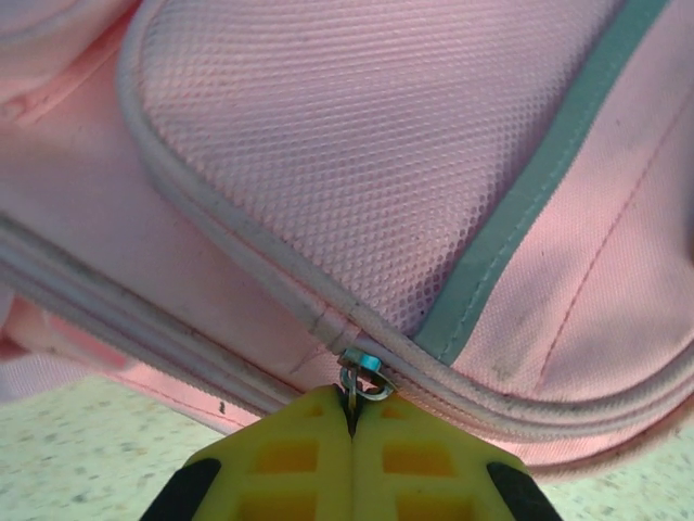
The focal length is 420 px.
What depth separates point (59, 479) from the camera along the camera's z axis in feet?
0.575

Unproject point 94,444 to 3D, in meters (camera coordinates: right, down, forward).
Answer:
(-0.107, 0.078, 0.178)

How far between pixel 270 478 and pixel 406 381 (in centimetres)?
3.6

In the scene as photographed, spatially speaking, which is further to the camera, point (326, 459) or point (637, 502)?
point (637, 502)

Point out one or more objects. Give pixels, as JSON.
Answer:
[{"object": "mesh pocket", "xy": [359, 140]}]

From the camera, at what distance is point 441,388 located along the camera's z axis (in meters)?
0.088

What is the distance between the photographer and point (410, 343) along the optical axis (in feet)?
0.278

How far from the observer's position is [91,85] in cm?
8.6

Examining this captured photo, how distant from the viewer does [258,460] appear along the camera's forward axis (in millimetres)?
65

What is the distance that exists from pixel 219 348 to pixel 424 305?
4.4 cm

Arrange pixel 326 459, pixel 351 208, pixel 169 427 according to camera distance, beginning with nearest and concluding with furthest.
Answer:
pixel 326 459 → pixel 351 208 → pixel 169 427

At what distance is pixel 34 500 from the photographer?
0.569 feet

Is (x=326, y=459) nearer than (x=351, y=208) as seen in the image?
Yes

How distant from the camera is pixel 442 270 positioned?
0.092 metres

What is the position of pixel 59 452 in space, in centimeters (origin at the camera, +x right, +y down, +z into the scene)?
(-12.1, 8.1, 17.5)

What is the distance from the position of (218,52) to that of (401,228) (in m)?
0.053

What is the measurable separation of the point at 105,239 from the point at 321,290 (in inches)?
1.68

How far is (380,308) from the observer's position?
0.085 m
